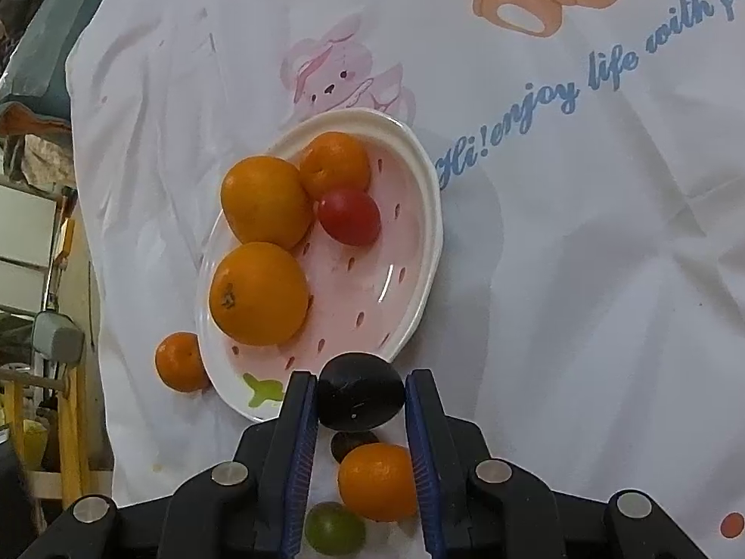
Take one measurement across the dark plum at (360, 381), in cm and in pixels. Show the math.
Real size ~ 2.3 cm
Edges: (360, 352), (360, 433)
Apparent size = 433 - 352 = 81 px
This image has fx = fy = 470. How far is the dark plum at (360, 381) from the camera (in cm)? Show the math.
Depth = focal length * real size / apparent size = 470 * 2.3 / 81 = 13.3 cm
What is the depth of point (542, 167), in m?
0.203
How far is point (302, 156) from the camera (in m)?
0.283
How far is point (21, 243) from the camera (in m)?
2.084
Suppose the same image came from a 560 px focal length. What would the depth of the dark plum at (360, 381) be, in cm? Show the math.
Depth = focal length * real size / apparent size = 560 * 2.3 / 81 = 15.9 cm
